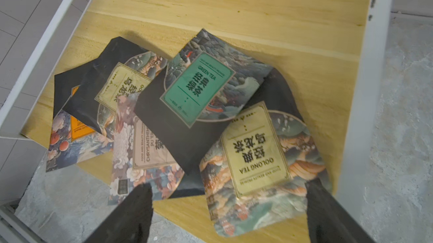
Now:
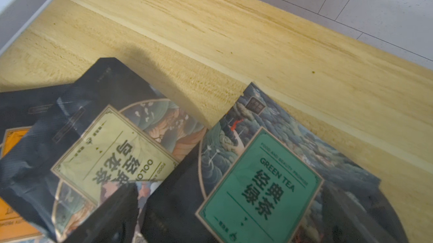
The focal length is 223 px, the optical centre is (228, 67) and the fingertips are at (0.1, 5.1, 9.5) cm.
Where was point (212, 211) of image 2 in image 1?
[169, 96]
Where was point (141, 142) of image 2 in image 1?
[136, 76]
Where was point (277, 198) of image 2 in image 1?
[205, 85]
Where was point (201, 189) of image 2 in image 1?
[166, 90]
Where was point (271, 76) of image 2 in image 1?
[211, 22]
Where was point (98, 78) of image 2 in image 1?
[112, 49]
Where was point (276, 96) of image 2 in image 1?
[215, 33]
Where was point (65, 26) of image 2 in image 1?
[92, 28]
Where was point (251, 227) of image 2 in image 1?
[189, 101]
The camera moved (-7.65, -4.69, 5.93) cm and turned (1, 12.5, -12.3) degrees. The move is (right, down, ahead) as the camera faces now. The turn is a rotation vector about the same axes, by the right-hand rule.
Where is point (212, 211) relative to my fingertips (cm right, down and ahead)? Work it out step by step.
Match in image 1: (169, 96)
Lens distortion: small
With the camera's turn undone = (169, 96) rotated by (-1, -12.5, 12.3) degrees = (107, 83)
Parallax in y = 83 - 211 = -128 px
Pixels from centre = 83 - 67 = 16 px
Depth = (focal length * move down - pixels from centre * move ahead) / parallax = (223 * (-4.69) - 16 * 5.93) / (-128) = (-1045.87 - 94.88) / (-128) = -1140.75 / (-128) = 8.9 cm
Right of the camera: about -0.6 cm
Down from the camera: about 5.4 cm
From the fingertips = (right, down, depth) - fingertips = (-0.6, 5.4, 8.9) - (0.1, 5.1, 9.5) = (-0.7, 0.3, -0.6) cm
If I closed now, would that point be between the fingertips? yes
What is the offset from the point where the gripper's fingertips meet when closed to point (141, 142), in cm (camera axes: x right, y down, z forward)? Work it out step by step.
Match in image 1: (136, 76)
Lens distortion: small
With the camera's turn undone = (136, 76) rotated by (-1, -12.5, 12.3) degrees = (72, 53)
Parallax in y = 53 - 142 = -89 px
Pixels from centre = 53 - 67 = -14 px
Depth = (focal length * move down - pixels from centre * move ahead) / parallax = (223 * (-4.69) - (-14) * 5.93) / (-89) = (-1045.87 - (-83.02)) / (-89) = -962.85 / (-89) = 10.8 cm
Right of the camera: about -4.2 cm
Down from the camera: about 3.4 cm
From the fingertips = (right, down, depth) - fingertips = (-4.2, 3.4, 10.8) - (0.1, 5.1, 9.5) = (-4.3, -1.7, 1.3) cm
If I closed now, would that point be between the fingertips? no
